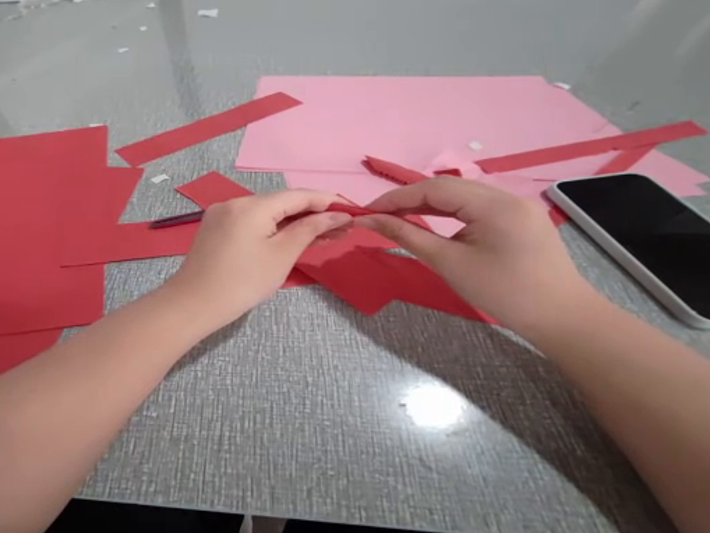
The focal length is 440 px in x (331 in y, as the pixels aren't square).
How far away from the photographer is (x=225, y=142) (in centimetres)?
39.7

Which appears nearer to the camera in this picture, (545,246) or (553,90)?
(545,246)

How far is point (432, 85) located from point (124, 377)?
486 millimetres

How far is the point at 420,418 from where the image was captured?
0.878 feet

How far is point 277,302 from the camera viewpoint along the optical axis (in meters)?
0.296

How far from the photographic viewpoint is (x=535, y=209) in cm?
22.4

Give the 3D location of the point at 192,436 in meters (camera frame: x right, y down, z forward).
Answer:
(-0.087, 0.122, 0.233)

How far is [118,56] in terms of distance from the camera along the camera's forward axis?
49.2 cm

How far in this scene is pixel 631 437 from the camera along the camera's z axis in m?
0.242

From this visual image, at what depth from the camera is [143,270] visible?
29.1 cm

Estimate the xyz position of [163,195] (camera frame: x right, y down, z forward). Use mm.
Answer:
(-160, -79, 341)

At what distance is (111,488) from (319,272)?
7.96 inches

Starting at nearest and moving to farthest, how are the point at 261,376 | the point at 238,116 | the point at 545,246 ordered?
the point at 545,246, the point at 261,376, the point at 238,116

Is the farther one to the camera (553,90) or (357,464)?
(553,90)

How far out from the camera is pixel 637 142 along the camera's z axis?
18.28 inches

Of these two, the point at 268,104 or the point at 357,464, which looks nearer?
the point at 357,464

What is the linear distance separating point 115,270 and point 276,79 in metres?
0.371

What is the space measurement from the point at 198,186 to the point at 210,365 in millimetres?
201

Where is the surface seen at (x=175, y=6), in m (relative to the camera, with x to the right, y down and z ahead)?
(-0.280, -0.564, 0.615)

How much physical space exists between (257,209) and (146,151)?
9.63 inches

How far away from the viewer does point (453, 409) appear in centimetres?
27.5

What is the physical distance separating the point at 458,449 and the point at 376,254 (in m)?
0.153

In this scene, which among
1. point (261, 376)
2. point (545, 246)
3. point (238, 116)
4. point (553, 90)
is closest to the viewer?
point (545, 246)
